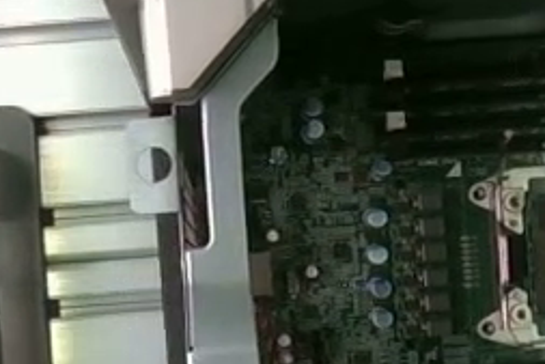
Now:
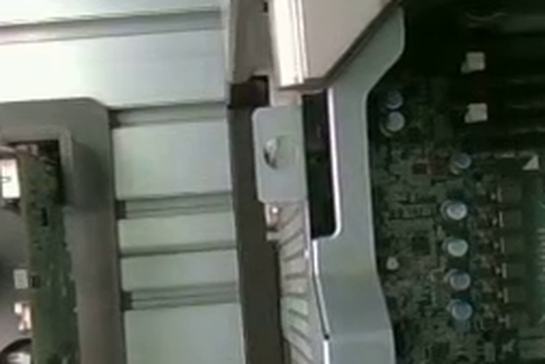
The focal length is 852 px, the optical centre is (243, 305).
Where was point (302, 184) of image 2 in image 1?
[176, 195]
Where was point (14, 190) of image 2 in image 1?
out of view
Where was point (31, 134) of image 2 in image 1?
out of view
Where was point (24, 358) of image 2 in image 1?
out of view
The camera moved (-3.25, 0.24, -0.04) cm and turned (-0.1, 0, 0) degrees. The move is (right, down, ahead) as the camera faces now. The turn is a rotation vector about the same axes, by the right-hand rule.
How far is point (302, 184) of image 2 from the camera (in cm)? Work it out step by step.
In image 1: (176, 195)
Lens distortion: small
With the camera's turn undone = (176, 195) rotated by (0.1, 0, 0) degrees = (176, 193)
Parallax in x = 176 - 302 = -126 px
Pixels from centre = 176 - 243 = -67 px
Depth = (focal length · move right - pixels from centre · move ahead) / parallax = (852 · (-3.25) - (-67) · (-0.04)) / (-126) = (-2769 - 2.68) / (-126) = -2771.68 / (-126) = 22.0 cm
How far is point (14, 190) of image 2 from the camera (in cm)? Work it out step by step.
In image 1: out of view, so can't triangulate
Depth by eye ≈ 28.5 cm
